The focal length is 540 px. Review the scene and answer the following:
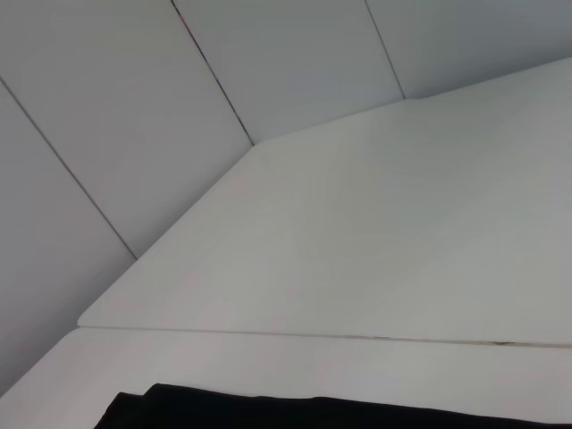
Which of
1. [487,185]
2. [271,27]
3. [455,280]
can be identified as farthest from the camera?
[271,27]

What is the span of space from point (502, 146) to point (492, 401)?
1.308ft

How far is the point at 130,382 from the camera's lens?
0.646 m

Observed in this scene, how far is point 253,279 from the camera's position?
0.713 m

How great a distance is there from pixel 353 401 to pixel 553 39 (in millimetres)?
664

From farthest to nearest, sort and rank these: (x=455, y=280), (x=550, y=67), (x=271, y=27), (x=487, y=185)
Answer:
(x=271, y=27)
(x=550, y=67)
(x=487, y=185)
(x=455, y=280)

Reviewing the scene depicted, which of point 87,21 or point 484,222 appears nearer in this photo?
point 484,222

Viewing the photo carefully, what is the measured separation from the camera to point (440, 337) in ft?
1.513

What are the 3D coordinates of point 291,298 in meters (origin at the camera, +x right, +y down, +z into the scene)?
(0.001, 0.096, 0.628)

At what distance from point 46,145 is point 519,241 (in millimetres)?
761

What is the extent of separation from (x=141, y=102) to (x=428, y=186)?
2.018 ft

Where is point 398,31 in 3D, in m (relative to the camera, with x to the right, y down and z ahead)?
(0.184, -0.316, 0.935)

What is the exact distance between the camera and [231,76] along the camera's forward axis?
3.815ft

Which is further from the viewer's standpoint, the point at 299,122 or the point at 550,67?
the point at 299,122

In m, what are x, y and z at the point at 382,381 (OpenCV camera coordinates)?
(0.075, 0.137, 0.451)

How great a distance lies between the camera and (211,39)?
3.693ft

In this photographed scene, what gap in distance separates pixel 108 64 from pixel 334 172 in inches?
18.55

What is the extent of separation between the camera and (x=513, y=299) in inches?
18.03

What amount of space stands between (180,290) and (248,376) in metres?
0.288

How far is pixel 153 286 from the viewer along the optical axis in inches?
33.75

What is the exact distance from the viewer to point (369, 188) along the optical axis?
777mm

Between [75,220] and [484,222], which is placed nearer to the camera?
[484,222]

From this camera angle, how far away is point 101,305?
0.896 m
